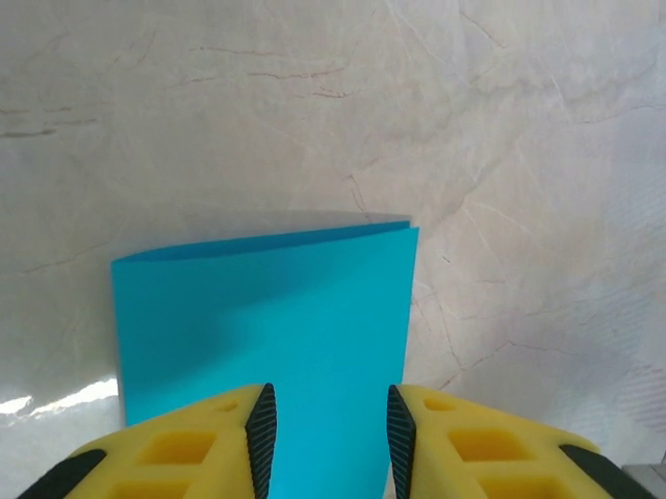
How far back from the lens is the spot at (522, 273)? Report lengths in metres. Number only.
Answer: 0.197
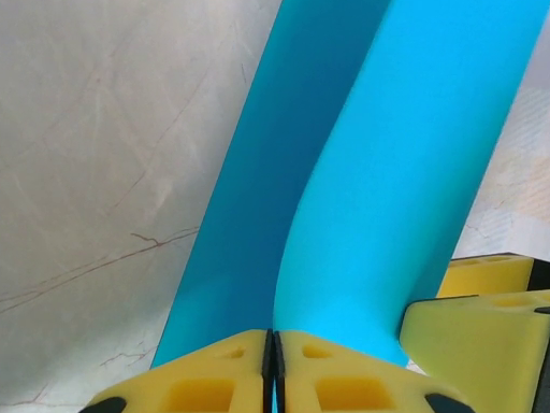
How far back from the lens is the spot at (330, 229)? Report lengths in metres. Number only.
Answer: 0.102
